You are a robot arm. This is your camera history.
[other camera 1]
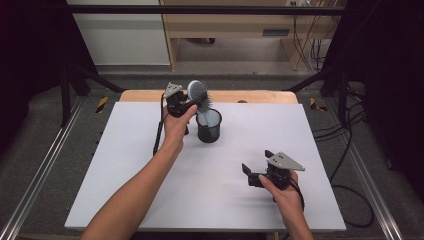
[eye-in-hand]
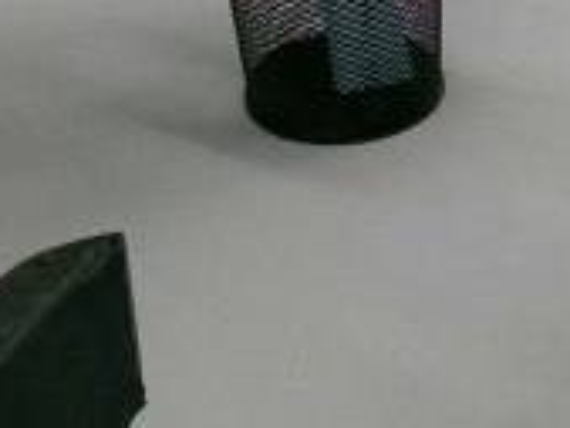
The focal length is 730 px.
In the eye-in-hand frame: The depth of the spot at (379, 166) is 26.6 centimeters.
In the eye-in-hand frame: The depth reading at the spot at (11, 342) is 7.2 centimeters.
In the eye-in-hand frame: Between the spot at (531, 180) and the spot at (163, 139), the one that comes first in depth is the spot at (531, 180).
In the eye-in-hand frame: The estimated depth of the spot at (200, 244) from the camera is 24.6 centimeters.
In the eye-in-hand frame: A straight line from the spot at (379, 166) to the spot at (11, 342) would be 20.4 centimeters long.
